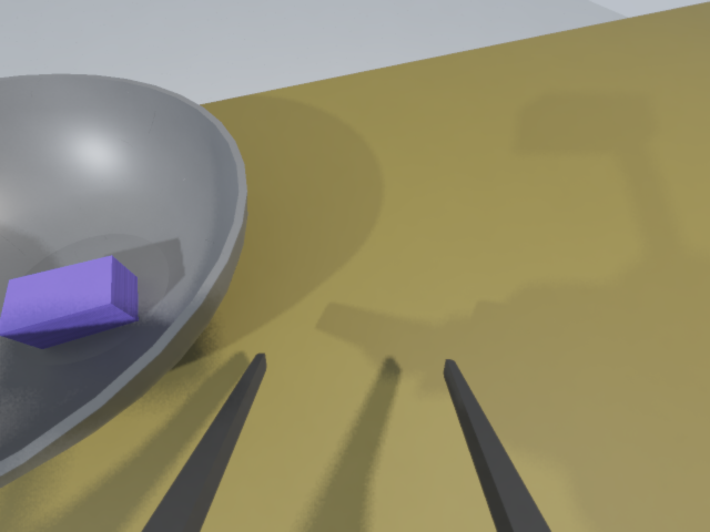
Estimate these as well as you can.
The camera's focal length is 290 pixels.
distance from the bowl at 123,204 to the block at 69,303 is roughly 72 millimetres
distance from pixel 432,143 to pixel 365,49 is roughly 2454 millimetres
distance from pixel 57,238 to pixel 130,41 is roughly 2725 millimetres
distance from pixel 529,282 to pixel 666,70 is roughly 408 millimetres
